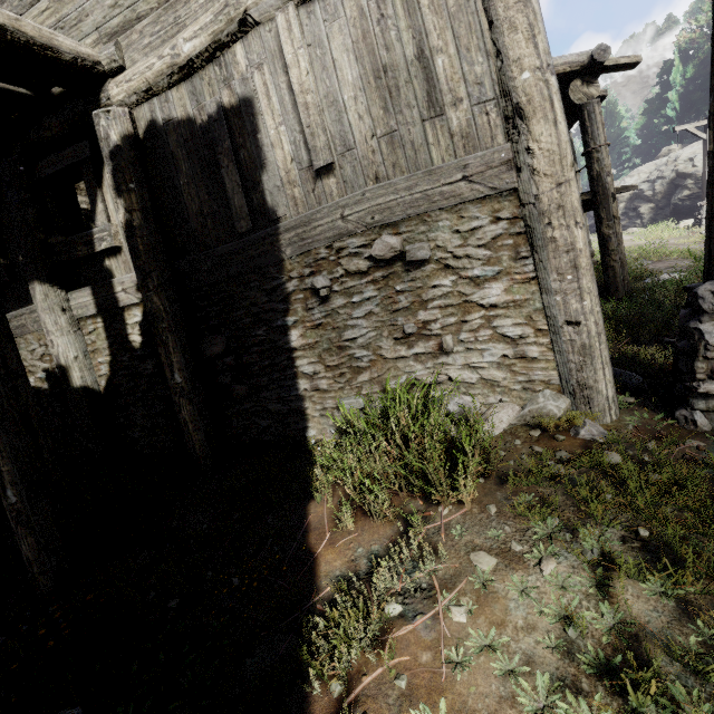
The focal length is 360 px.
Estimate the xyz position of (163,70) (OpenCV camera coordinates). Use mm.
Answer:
(-2368, -3501, 4367)

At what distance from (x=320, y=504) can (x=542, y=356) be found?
272 centimetres

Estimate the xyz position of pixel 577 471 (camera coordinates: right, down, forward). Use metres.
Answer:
(1.86, 0.97, 3.02)

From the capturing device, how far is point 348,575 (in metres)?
2.59

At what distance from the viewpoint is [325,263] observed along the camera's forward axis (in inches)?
169

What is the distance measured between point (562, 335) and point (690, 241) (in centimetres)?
1370

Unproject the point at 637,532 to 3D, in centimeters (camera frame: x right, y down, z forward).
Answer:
(181, 113, 230)

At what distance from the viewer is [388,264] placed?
4070 mm

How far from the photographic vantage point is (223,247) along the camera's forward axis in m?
4.60

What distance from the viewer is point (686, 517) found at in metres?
2.40

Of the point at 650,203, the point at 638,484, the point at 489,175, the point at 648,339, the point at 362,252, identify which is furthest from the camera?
the point at 650,203

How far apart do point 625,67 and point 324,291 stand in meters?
8.78

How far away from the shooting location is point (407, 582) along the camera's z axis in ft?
7.50

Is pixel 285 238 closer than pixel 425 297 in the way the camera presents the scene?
No

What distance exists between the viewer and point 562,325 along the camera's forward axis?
3.54 m

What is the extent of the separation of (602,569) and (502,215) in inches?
122

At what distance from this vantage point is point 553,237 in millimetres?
3400

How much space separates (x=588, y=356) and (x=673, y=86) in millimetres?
42729

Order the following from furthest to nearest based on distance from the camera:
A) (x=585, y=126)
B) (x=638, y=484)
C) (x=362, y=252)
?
1. (x=585, y=126)
2. (x=362, y=252)
3. (x=638, y=484)

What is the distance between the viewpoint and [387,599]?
2211mm

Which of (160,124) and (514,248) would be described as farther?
(160,124)

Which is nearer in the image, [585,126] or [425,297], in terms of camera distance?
[425,297]

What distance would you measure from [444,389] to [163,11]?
18.6 feet
